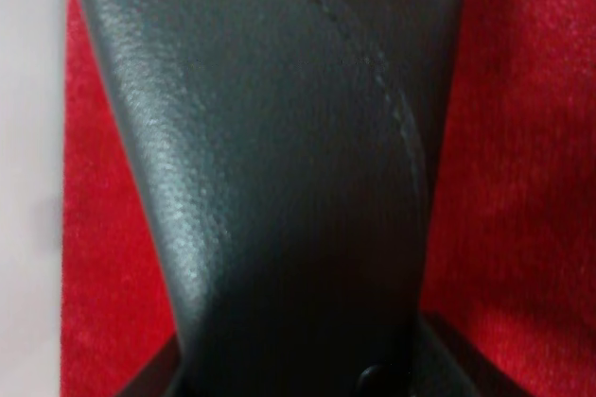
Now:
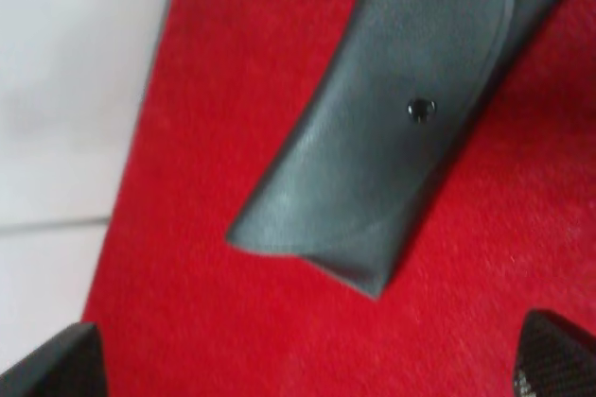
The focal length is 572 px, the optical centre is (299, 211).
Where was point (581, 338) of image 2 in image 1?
on the gripper
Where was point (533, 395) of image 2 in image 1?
on the gripper
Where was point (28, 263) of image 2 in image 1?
out of view
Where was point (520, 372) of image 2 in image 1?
on the gripper
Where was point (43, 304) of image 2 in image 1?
out of view
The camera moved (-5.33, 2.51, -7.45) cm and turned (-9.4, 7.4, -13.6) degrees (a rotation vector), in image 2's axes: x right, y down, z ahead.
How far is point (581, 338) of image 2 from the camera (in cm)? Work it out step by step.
Same point in image 1: it moves with the camera, so can't triangulate
Depth by eye ~ 10.3 cm
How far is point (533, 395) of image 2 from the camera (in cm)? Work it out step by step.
Same point in image 1: it moves with the camera, so can't triangulate
Depth by eye ~ 11.6 cm
